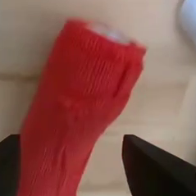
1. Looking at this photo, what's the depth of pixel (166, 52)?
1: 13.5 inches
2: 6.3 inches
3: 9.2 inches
2: 6.3 inches
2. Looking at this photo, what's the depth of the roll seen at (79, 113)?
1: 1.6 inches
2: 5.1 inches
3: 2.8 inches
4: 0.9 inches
2: 5.1 inches
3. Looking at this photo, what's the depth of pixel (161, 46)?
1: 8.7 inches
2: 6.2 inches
2: 6.2 inches
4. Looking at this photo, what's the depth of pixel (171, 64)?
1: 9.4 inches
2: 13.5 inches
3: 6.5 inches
3: 6.5 inches
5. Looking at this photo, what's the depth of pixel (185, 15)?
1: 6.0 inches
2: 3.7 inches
1: 6.0 inches
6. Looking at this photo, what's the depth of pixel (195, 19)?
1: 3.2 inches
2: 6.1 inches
2: 6.1 inches
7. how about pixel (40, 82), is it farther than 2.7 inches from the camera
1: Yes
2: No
1: Yes
